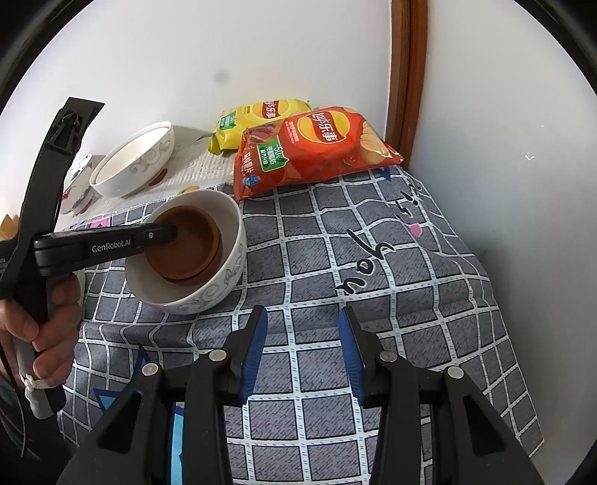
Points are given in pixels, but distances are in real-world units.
the spot at pixel (288, 279)–the spot at pixel (459, 372) distance: 6.5 inches
the spot at pixel (459, 372) vs the spot at pixel (434, 237) farther: The spot at pixel (434, 237)
the spot at pixel (487, 356) z distance from camera: 5.8 inches
the spot at pixel (347, 273) to the spot at pixel (164, 301) straight line: 6.5 inches
camera range to the spot at pixel (377, 261): 7.6 inches
viewer distance to the spot at pixel (347, 273): 7.8 inches
distance between the spot at pixel (487, 356) and the spot at pixel (434, 237): 5.5 inches
